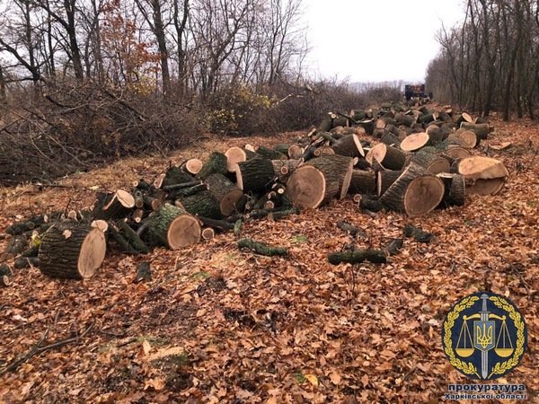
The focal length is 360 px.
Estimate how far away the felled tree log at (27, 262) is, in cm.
506.2
